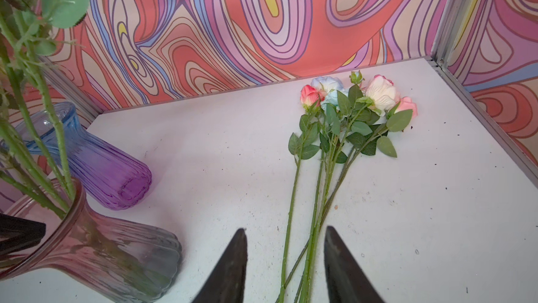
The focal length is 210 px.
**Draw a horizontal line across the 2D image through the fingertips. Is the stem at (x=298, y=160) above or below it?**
above

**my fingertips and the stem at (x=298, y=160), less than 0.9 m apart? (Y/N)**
Y

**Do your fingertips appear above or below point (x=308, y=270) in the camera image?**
above

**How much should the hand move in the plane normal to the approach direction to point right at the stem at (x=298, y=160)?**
0.040 m to the right and 0.181 m down

